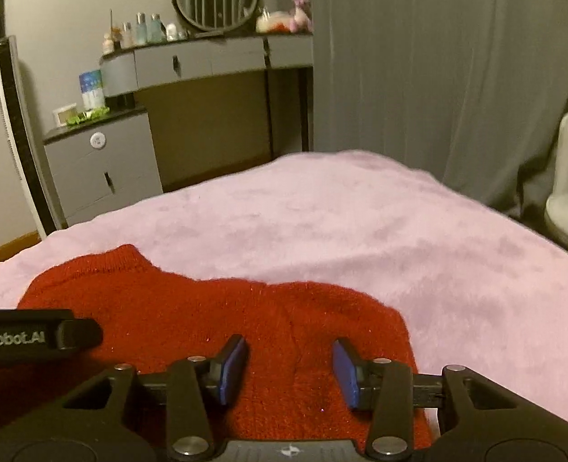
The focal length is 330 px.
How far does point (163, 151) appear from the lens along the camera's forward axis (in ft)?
5.196

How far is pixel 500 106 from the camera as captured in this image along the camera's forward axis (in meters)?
0.782

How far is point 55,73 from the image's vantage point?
112.6cm

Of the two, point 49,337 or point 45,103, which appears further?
point 45,103

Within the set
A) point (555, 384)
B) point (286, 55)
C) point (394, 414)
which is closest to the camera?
point (394, 414)

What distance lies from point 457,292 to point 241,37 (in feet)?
4.357

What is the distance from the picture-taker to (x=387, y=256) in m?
0.262

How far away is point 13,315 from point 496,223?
1.282ft

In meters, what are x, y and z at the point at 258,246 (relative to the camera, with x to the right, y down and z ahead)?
(-0.021, 0.012, 0.280)

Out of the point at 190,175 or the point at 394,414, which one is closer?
the point at 394,414

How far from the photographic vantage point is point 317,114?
4.939 feet

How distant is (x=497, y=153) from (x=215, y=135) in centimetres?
134.5

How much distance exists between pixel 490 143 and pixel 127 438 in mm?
1069

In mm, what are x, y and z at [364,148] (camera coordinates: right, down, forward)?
(324, -340, 1315)

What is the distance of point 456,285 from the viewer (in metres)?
0.226

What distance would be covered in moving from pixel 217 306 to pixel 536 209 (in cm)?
98.3

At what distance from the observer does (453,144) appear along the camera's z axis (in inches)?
37.94

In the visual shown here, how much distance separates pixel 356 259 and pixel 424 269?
5.5cm

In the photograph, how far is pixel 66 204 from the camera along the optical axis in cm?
107.9

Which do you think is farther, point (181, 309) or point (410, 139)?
point (410, 139)

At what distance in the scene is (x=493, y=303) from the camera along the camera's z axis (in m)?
0.206

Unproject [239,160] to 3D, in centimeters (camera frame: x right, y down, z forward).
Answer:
(-24.8, -39.5, 185.1)

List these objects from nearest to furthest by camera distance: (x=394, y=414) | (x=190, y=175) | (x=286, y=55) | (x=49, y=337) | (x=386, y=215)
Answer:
(x=394, y=414) → (x=49, y=337) → (x=386, y=215) → (x=286, y=55) → (x=190, y=175)
